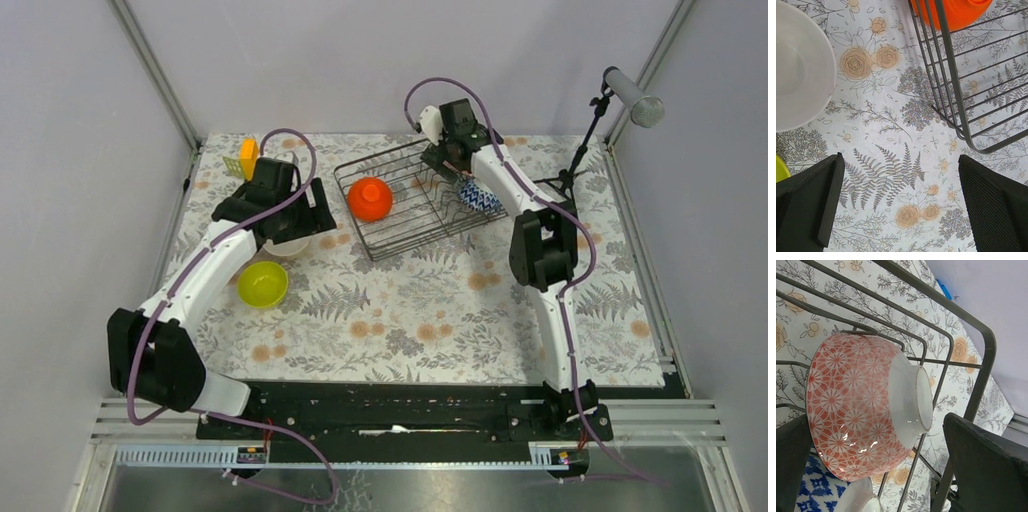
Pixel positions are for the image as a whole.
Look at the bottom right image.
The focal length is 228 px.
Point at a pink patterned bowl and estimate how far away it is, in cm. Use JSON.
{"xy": [859, 404], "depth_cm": 13.2}
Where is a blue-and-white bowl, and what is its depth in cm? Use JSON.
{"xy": [822, 493], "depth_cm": 15.2}
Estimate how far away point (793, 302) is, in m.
0.197
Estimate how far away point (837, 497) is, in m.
0.156
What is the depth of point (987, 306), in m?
0.279
